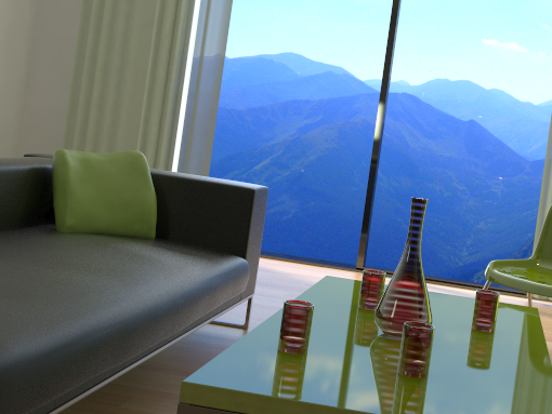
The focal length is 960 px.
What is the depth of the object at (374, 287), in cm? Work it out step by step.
Edges: (375, 269), (370, 310)
True size: about 13.5 cm
Size in pixels = sqrt((375 - 370)^2 + (310 - 269)^2) = 41 px
Distance from the camera = focal length * true size / size in pixels = 960 * 13.5 / 41 = 316.1 cm
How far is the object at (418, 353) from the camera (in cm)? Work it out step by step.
Edges: (418, 321), (412, 377)
True size: about 13.7 cm
Size in pixels = sqrt((418 - 412)^2 + (377 - 321)^2) = 56 px
Distance from the camera = focal length * true size / size in pixels = 960 * 13.7 / 56 = 234.9 cm
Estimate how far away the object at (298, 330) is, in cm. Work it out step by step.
Edges: (298, 300), (291, 354)
True size: about 13.7 cm
Size in pixels = sqrt((298 - 291)^2 + (354 - 300)^2) = 54 px
Distance from the camera = focal length * true size / size in pixels = 960 * 13.7 / 54 = 243.6 cm
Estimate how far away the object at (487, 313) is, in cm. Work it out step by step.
Edges: (488, 289), (482, 332)
True size: about 13.7 cm
Size in pixels = sqrt((488 - 482)^2 + (332 - 289)^2) = 43 px
Distance from the camera = focal length * true size / size in pixels = 960 * 13.7 / 43 = 305.9 cm
